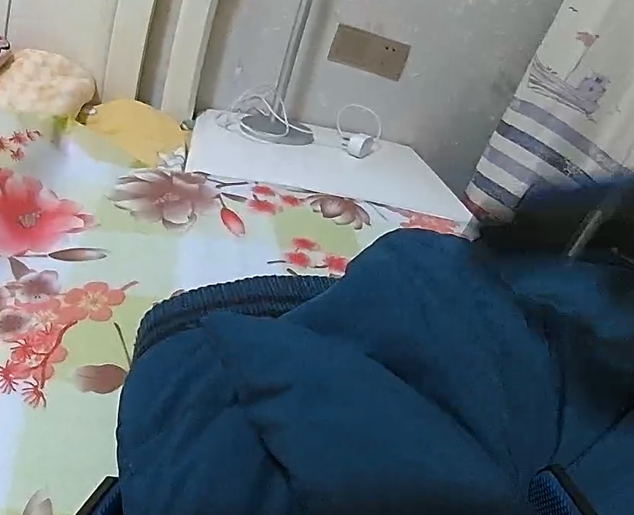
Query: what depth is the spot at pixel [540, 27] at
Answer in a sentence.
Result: In camera coordinates, the spot at pixel [540, 27] has a depth of 996 millimetres.
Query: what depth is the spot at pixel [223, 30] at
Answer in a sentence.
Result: In camera coordinates, the spot at pixel [223, 30] has a depth of 917 millimetres.
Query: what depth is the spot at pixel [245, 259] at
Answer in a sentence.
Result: In camera coordinates, the spot at pixel [245, 259] has a depth of 266 millimetres.
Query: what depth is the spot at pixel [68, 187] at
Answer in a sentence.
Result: In camera coordinates, the spot at pixel [68, 187] has a depth of 282 millimetres.
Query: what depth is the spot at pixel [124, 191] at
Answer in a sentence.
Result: In camera coordinates, the spot at pixel [124, 191] has a depth of 297 millimetres.
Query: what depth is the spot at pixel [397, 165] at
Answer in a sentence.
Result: In camera coordinates, the spot at pixel [397, 165] has a depth of 973 millimetres.
